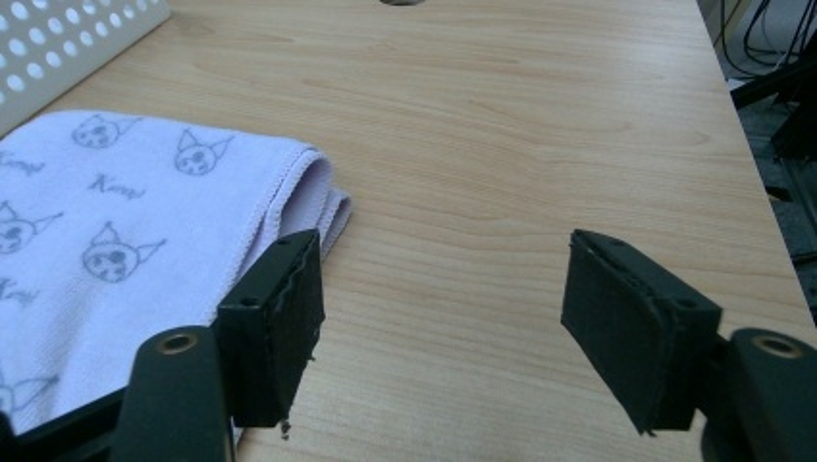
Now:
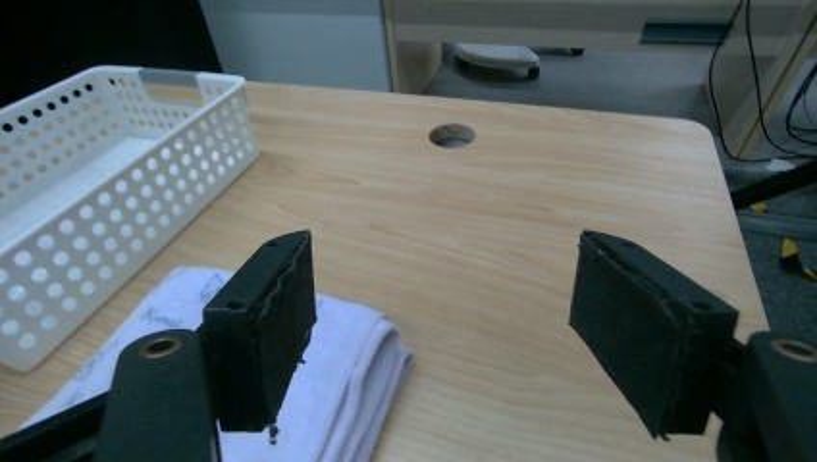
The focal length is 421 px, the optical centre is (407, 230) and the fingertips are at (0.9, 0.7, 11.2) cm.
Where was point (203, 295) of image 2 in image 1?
[76, 135]
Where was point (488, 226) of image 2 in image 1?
[444, 77]
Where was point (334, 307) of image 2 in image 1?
[247, 141]
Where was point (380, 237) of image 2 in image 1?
[316, 92]
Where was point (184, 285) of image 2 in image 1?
[51, 127]
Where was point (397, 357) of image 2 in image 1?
[329, 199]
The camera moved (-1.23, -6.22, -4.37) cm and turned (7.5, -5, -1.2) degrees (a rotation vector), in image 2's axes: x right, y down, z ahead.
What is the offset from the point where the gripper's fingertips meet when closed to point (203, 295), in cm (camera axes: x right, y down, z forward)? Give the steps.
In image 1: (76, 135)
Lens distortion: small
Corrected for the turn = (76, 135) rotated by (-7.5, 5, 1.2) degrees = (139, 190)
Parallax in y = 190 − 295 = -105 px
Pixels from centre = 190 − 230 = -40 px
Depth = (focal length × move down − pixels from centre × move ahead) / parallax = (421 × (-6.22) − (-40) × (-4.37)) / (-105) = (-2618.62 − 174.8) / (-105) = -2793.42 / (-105) = 26.6 cm
Right of the camera ≈ -13.1 cm
Down from the camera ≈ 4.2 cm
Offset = (right, down, depth) − fingertips = (-13.1, 4.2, 26.6) − (0.9, 0.7, 11.2) = (-14.0, 3.5, 15.4) cm
Between the fingers? no
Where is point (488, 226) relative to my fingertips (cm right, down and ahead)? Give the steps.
In image 1: (444, 77)
Lens distortion: small
Corrected for the turn = (444, 77) rotated by (-7.5, 5, 1.2) degrees = (482, 137)
Parallax in y = 137 − 226 = -89 px
Pixels from centre = 137 − 230 = -93 px
Depth = (focal length × move down − pixels from centre × move ahead) / parallax = (421 × (-6.22) − (-93) × (-4.37)) / (-89) = (-2618.62 − 406.41) / (-89) = -3025.03 / (-89) = 34.0 cm
Right of the camera = (x − centre x) × depth / focal length = (488 − 407) × 34.0 / 421 = 6.5 cm
Down from the camera = (y − centre y) × depth / focal length = (226 − 230) × 34.0 / 421 = -0.3 cm
Offset = (right, down, depth) − fingertips = (6.5, -0.3, 34.0) − (0.9, 0.7, 11.2) = (5.6, -1.0, 22.8) cm
Between the fingers? no
